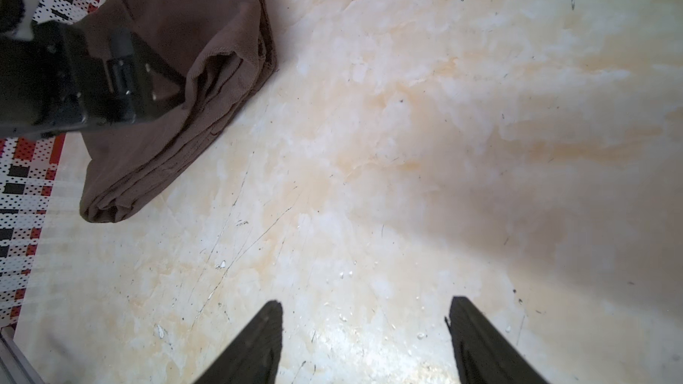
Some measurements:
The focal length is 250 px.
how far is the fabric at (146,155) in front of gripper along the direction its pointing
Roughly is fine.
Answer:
21 cm in the pointing direction.
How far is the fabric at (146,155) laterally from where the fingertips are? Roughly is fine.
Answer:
It comes to 25 cm to the left.
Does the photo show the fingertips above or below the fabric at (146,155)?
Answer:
The fingertips appear below the fabric at (146,155) in the photo.
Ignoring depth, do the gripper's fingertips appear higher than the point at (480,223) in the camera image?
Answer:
No.
